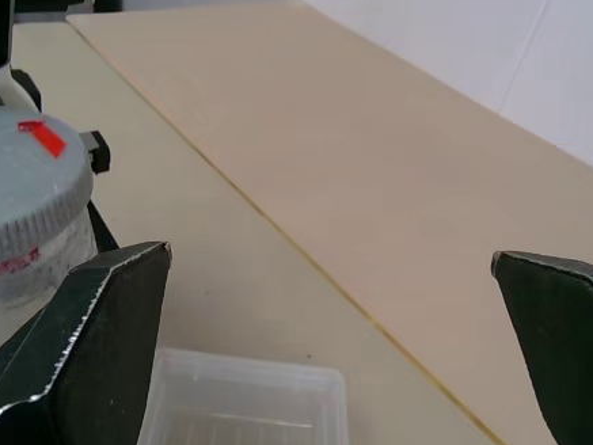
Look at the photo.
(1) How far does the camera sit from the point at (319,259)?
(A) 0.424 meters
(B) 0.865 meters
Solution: (A) 0.424 meters
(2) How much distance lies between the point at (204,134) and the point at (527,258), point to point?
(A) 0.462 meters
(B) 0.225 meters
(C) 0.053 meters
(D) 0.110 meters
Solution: (A) 0.462 meters
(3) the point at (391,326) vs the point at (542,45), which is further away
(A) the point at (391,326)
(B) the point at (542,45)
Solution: (B) the point at (542,45)
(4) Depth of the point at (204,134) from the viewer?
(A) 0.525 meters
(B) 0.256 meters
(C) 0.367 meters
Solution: (A) 0.525 meters
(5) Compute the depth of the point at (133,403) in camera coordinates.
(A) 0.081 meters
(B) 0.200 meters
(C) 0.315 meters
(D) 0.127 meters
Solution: (A) 0.081 meters
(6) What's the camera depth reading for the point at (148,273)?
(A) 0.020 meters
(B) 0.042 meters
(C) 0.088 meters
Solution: (C) 0.088 meters
